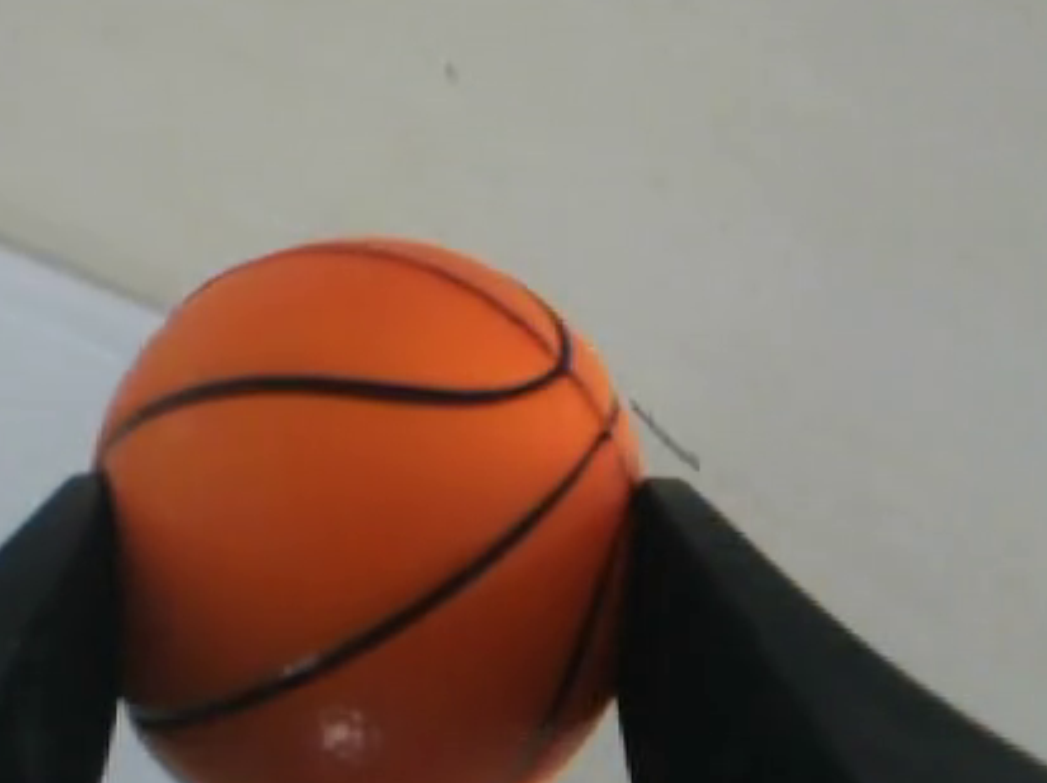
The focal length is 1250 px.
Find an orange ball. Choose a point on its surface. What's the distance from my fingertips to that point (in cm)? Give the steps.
Where the fingertips would meet: pixel (376, 568), depth ≈ 12.0 cm
Orange ball: pixel (371, 459), depth ≈ 10.1 cm
Ahead = object depth - fingertip depth = 10.1 - 12.0 = -1.9 cm
Right of the fingertips ≈ 0.0 cm
Down from the fingertips ≈ -1.4 cm
Total distance = √(ahead² + right² + down²) = √((-1.9)² + 0.0² + (-1.4)²) = 2.4 cm
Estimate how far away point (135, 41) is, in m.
0.39
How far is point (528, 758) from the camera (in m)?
0.10
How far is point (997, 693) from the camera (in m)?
0.31
